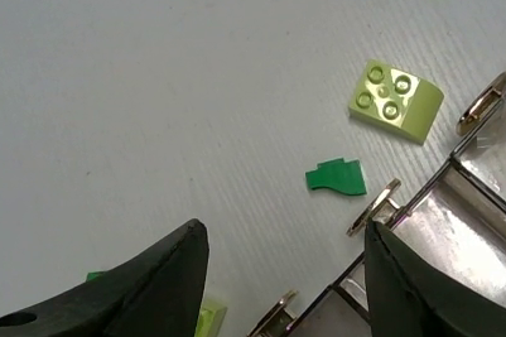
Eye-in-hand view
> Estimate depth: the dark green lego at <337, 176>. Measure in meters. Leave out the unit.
0.283
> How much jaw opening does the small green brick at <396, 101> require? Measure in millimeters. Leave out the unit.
33
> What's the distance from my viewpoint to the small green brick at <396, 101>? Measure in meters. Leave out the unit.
0.279
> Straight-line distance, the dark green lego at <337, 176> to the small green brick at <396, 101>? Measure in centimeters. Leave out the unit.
5.4
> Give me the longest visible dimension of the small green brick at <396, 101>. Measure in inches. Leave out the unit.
1.9
